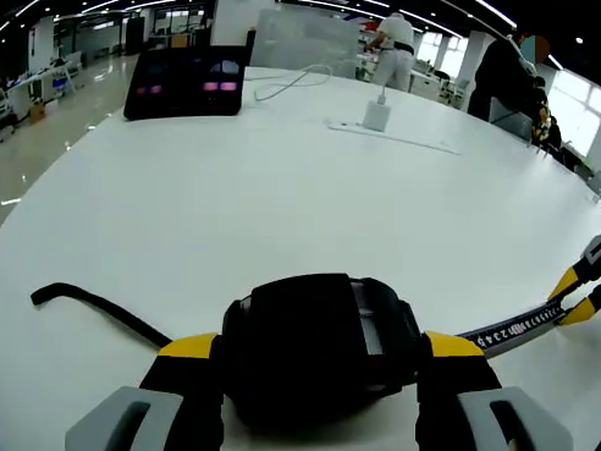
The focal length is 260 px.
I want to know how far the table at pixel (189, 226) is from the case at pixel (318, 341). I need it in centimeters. The direct distance between the table at pixel (189, 226) and the case at pixel (318, 341) works out to 17.5 cm.
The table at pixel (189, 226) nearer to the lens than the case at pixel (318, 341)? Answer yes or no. No.
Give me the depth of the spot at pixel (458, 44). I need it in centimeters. From where the picture was taken, the spot at pixel (458, 44) is about 404.8 cm away.
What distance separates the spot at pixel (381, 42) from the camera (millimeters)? The depth of the spot at pixel (381, 42) is 2080 mm.
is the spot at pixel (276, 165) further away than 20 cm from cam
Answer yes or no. Yes.
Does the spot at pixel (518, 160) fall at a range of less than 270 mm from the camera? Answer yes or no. No.
